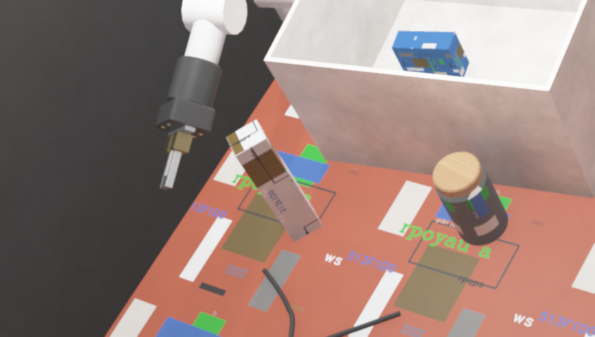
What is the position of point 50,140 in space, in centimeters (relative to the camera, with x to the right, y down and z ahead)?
(-37.4, -4.3, 237.7)

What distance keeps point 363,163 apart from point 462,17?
0.893ft

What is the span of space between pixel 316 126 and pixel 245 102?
624mm

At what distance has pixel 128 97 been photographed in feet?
8.177

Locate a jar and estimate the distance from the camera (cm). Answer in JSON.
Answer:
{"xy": [470, 199], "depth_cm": 192.2}

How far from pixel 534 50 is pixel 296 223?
0.408m

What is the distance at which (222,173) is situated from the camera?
225.2cm

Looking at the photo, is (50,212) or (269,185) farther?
(50,212)

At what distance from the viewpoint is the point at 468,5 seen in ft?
7.414

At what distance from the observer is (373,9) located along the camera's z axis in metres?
2.242

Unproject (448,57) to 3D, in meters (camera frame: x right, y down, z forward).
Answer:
(0.206, -0.152, 2.145)

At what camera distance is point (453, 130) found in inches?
78.05

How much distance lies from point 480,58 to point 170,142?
18.46 inches

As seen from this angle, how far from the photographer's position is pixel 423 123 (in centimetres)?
200.0

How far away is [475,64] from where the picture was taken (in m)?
2.187

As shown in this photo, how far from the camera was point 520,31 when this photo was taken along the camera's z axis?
219.2 centimetres

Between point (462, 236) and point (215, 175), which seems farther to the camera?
point (215, 175)

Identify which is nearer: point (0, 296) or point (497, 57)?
point (497, 57)
